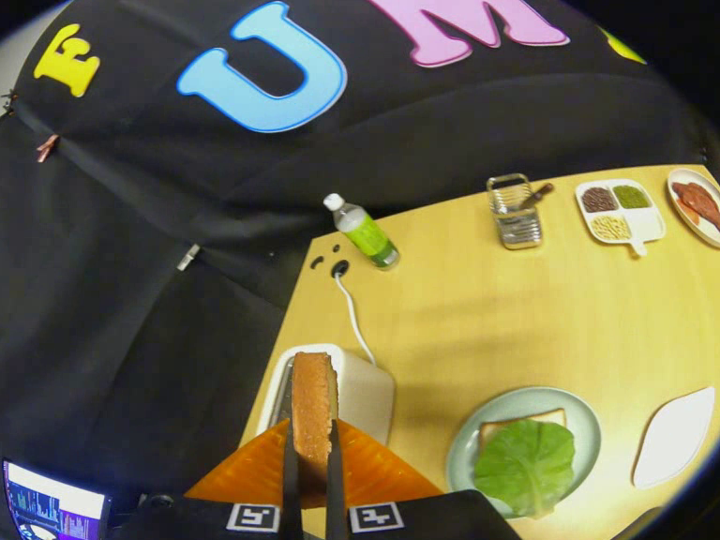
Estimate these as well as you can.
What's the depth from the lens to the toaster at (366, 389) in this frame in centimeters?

About 38.9 centimetres from the camera.

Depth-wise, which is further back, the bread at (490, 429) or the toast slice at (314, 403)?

The bread is farther.

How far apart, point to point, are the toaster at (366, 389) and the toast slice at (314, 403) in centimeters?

Roughly 29.4 centimetres in a straight line.

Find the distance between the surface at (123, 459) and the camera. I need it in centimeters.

Roughly 50.9 centimetres from the viewpoint.

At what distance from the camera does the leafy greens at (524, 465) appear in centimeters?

Its depth is about 25.4 centimetres.

